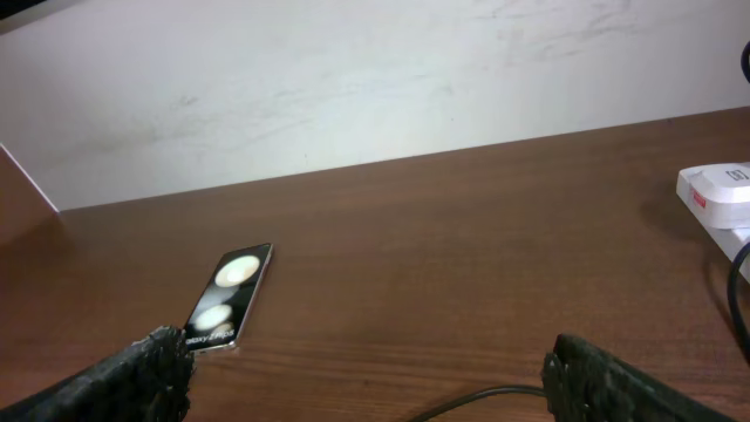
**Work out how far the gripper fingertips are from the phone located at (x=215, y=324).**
33.8 centimetres

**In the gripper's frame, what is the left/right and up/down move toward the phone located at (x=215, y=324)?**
16.0 centimetres left; 19.2 centimetres down

